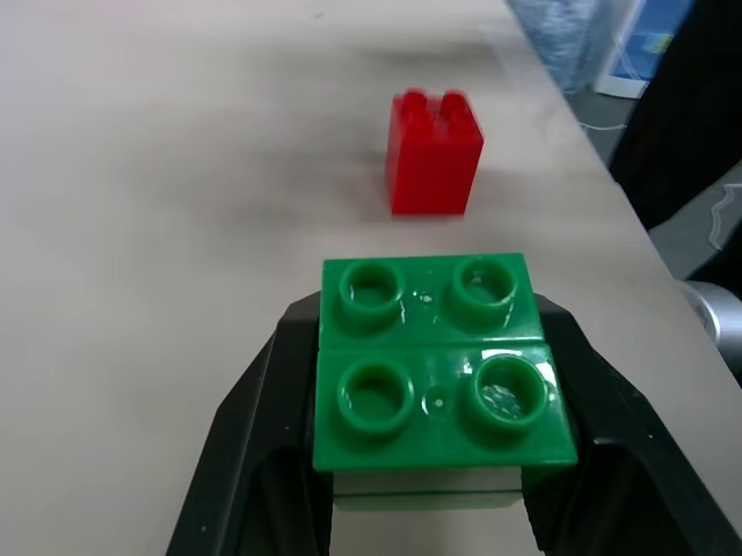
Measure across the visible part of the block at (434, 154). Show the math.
Real size ≈ 4.5 cm
Opposite edges: (434, 97), (434, 214)
Size in the image = 214 - 97 = 117 px
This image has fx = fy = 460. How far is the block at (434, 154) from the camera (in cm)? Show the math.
Distance = focal length × real size / size in the image = 460 × 4.5 / 117 = 17.7 cm
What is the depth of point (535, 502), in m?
0.075
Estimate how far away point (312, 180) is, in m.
0.200
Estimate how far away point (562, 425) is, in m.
0.061
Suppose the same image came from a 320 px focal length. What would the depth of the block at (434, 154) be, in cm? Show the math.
Distance = focal length × real size / size in the image = 320 × 4.5 / 117 = 12.3 cm
